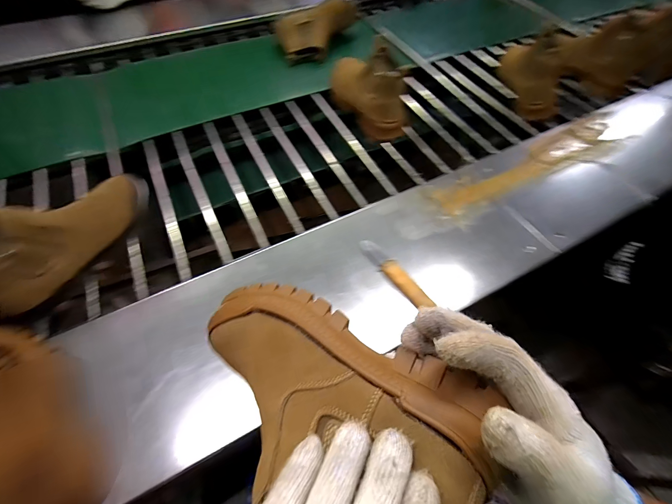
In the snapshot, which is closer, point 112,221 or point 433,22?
point 112,221

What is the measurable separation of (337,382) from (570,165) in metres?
0.704

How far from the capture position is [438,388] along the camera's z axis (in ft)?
0.708

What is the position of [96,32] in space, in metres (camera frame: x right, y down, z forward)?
(-0.805, -0.735, 1.028)

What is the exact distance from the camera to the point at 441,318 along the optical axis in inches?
8.51

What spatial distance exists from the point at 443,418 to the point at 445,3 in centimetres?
148.8

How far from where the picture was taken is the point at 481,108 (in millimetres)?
799

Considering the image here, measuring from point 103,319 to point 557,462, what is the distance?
1.704 ft

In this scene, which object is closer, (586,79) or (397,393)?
(397,393)

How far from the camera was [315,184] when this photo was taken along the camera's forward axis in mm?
632

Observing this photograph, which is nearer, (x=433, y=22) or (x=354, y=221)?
(x=354, y=221)

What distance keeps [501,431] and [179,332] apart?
41.3cm

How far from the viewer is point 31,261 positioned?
42.1cm

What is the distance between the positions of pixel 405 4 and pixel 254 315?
1.325 metres

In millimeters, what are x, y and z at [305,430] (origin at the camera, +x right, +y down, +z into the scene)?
(-21, 123, 210)

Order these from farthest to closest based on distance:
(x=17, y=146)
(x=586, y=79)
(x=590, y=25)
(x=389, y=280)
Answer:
1. (x=590, y=25)
2. (x=586, y=79)
3. (x=17, y=146)
4. (x=389, y=280)

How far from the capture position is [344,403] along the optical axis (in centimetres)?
21.8

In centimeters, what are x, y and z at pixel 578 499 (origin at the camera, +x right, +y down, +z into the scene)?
(13.1, 13.4, 16.6)

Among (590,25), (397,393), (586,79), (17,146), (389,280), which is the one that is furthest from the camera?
(590,25)

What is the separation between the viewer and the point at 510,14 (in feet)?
3.959

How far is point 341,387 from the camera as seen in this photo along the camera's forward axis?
225 mm

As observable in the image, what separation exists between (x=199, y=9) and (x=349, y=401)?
148.5cm

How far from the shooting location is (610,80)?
0.800 metres
